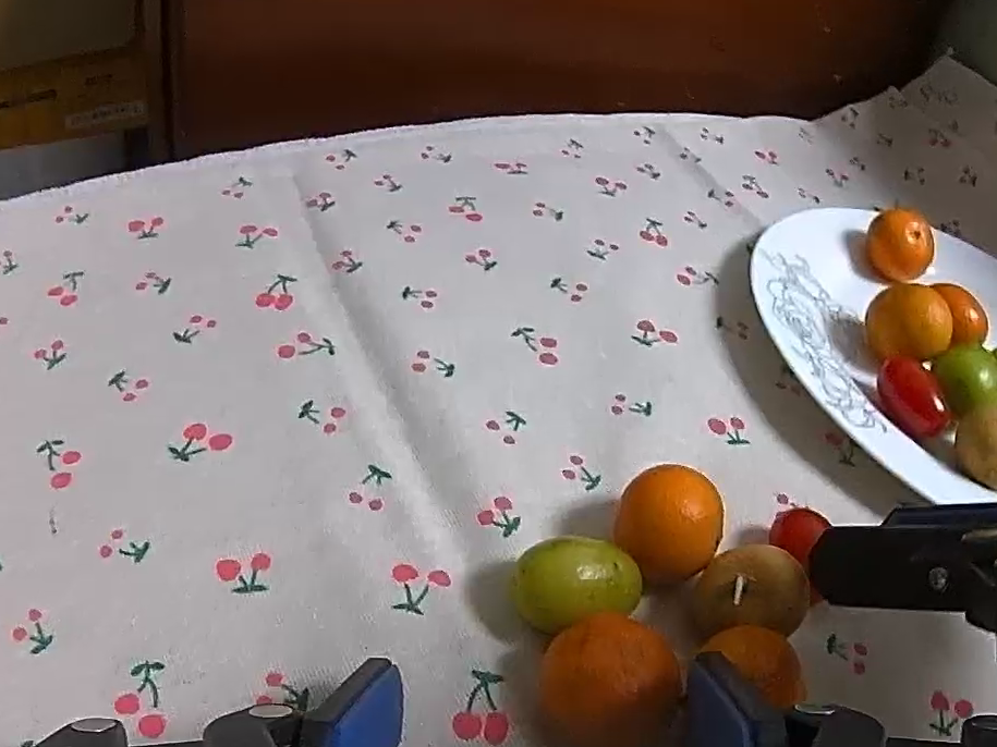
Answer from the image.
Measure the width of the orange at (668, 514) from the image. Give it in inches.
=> around 1.1 in
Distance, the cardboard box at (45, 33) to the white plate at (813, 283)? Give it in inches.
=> around 18.2 in
